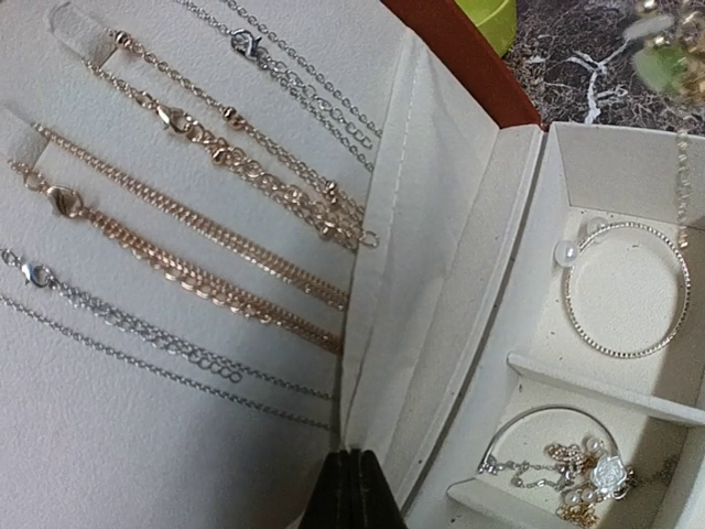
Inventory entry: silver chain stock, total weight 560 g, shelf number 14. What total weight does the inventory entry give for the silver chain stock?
560 g
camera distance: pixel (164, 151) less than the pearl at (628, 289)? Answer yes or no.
yes
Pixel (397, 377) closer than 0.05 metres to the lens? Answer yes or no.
no
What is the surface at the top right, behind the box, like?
It is a dark, marble-patterned surface with white veins.
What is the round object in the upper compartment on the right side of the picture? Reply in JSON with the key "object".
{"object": "bracelet"}
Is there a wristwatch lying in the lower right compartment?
No, just jewelry such as chains and a white flower piece.
